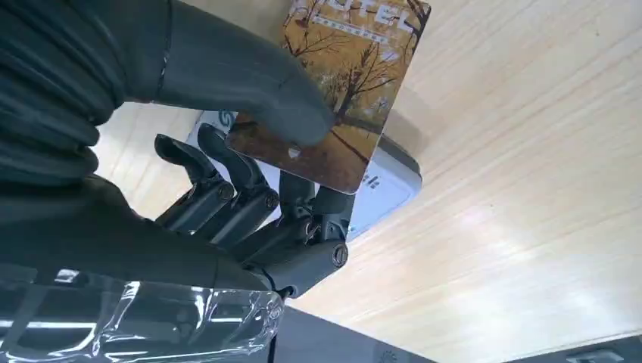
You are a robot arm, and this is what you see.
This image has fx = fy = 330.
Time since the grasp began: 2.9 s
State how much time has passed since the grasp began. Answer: 2.9 s
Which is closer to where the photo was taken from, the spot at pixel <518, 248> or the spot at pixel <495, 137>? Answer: the spot at pixel <495, 137>
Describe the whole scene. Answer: A black robotic hand with jointed fingers reaches in from the left and grips a brownish-orange card between its thumb and fingers. Behind the hand is a whitish object with rounded corners, resting on a pale wood-grain surface. Clear, shiny plastic is wrapped around part of the robot at the lower left.
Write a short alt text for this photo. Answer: A black robotic hand holds a card with a picture of bare trees above a light wood surface.
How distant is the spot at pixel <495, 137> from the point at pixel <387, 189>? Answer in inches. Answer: 3.0 inches
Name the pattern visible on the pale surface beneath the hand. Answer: Light wood grain
